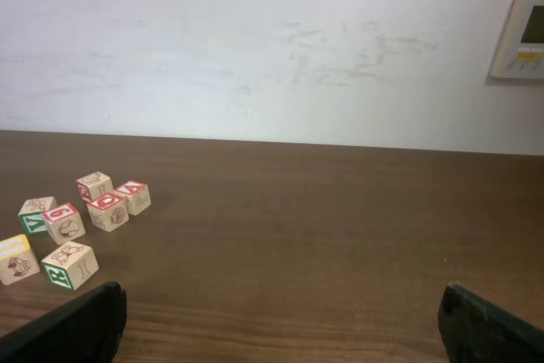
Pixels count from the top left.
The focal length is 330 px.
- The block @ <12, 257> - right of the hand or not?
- No
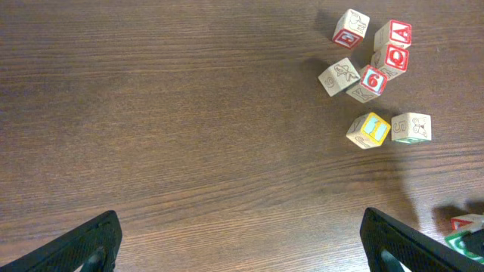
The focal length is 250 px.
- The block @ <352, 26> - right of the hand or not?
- Yes
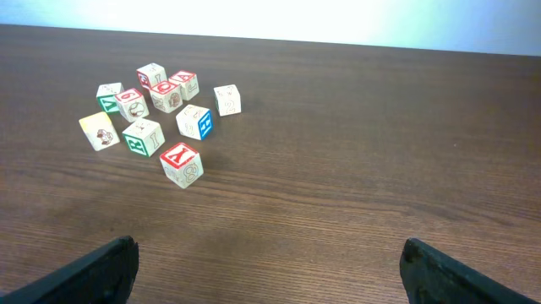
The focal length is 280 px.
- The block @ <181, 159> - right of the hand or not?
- No
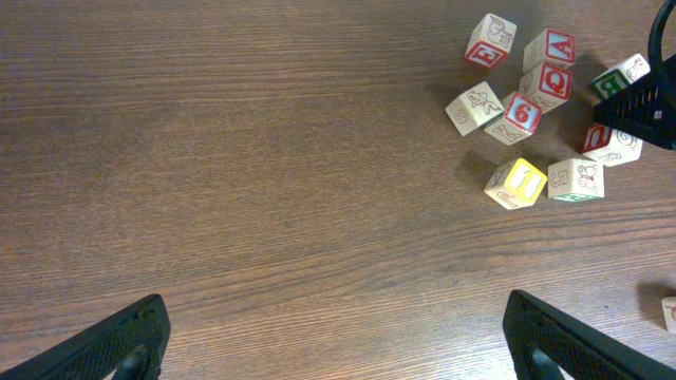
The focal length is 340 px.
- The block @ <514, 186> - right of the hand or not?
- Yes
